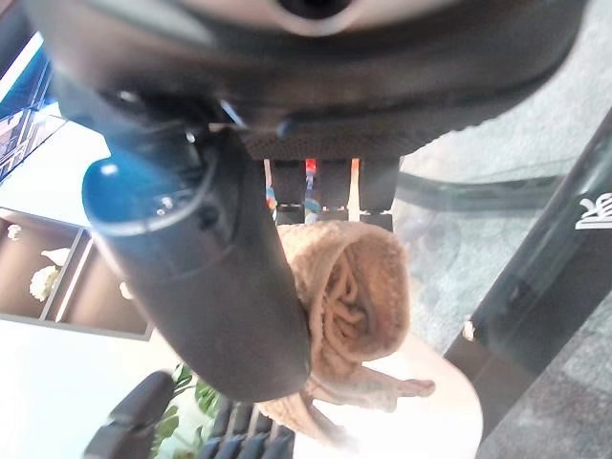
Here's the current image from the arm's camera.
Query: does the surface at column 452, row 300 sit closer to the lens than the surface at column 592, row 310 does
Result: no
Query: How far is the surface at column 336, row 22 from where the picture was taken? Roughly is fine.
Result: 40 millimetres
Query: Quick check: how far is the surface at column 285, row 313 from the surface at column 592, row 310? Roughly is fine.
Result: 253 millimetres
